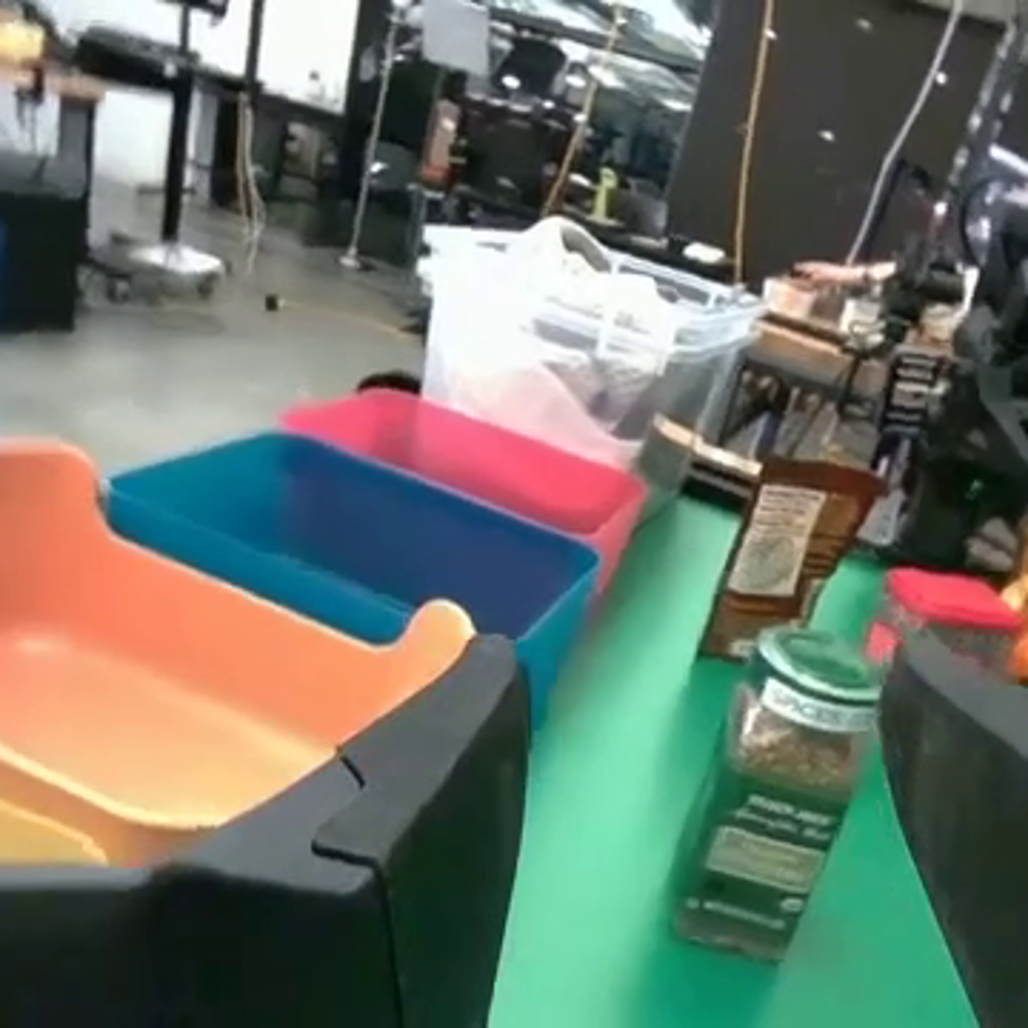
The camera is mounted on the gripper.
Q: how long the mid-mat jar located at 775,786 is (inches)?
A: 4.5 inches.
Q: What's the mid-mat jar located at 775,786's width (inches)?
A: 1.7 inches.
